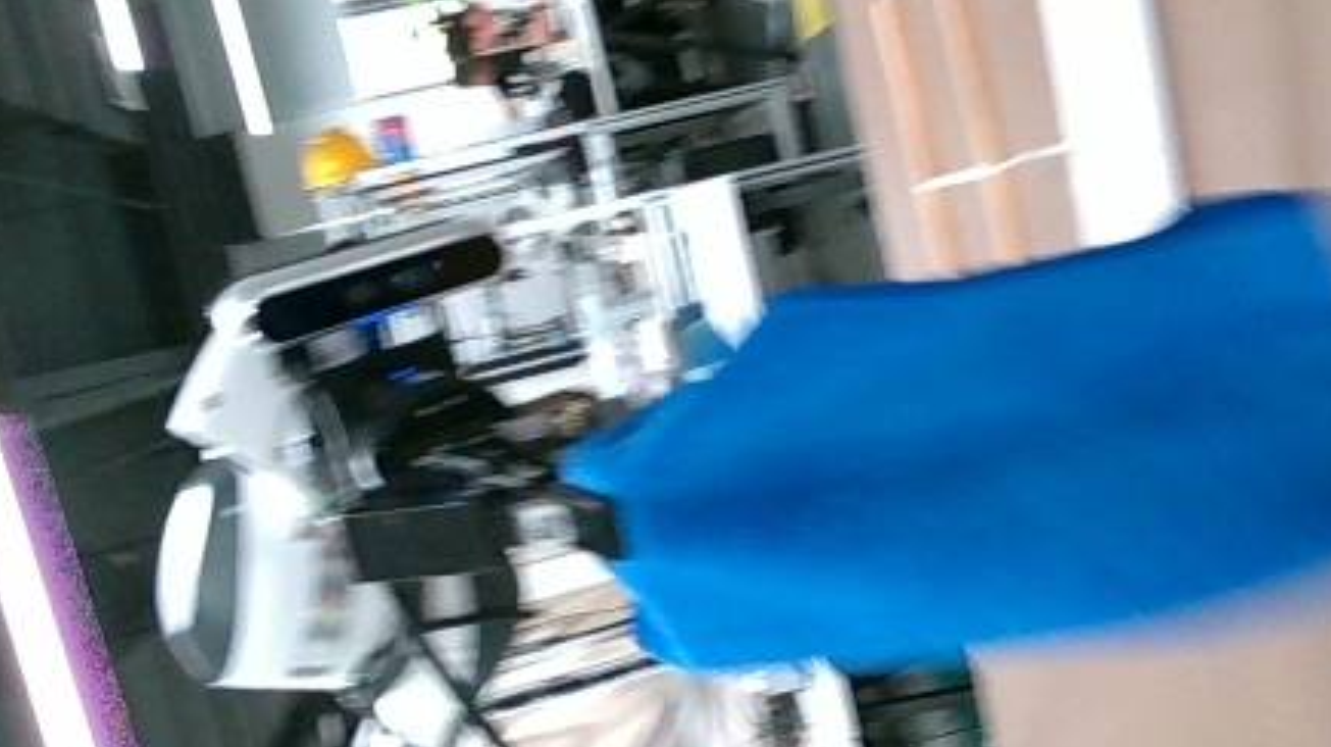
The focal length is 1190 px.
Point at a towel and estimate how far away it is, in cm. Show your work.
Location: (1047, 454)
Opposite edges: (1018, 268), (1099, 636)
Span in pixels = sqrt((1099 - 1018)**2 + (636 - 268)**2) = 377 px
Actual span ~ 9.3 cm
Depth = focal length * actual span / span in pixels = 1190 * 9.3 / 377 = 29.4 cm
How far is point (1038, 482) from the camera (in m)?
0.27
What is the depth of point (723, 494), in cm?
29.4
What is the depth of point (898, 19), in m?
0.79
